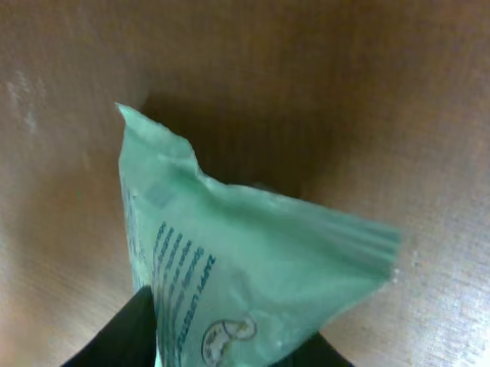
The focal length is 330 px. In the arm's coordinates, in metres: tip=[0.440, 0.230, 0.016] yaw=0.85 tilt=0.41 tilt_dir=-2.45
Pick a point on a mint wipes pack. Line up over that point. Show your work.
Mint wipes pack: at (255, 261)
Going straight down, the gripper lands at: (207, 303)
Gap right in the image ≈ 0.016 m
Gap up in the image ≈ 0.023 m
Image right, in the arm's axes = (cos(yaw), sin(yaw)) = (cos(0.85), sin(0.85)) = (0.660, 0.751)
Image up, in the arm's axes = (-sin(yaw), cos(yaw)) = (-0.751, 0.660)
Move = gap right × image right + gap up × image up = 0.016 × (0.660, 0.751) + 0.023 × (-0.751, 0.660) = (-0.007, 0.027) m
New position = tip + move = (0.440, 0.230) + (-0.007, 0.027) = (0.433, 0.257) m
Length of the move = √((-0.007)² + 0.027²) = 0.028 m
Lined up before moving (within 0.02 m)? 0.028 ≥ 0.02, so no
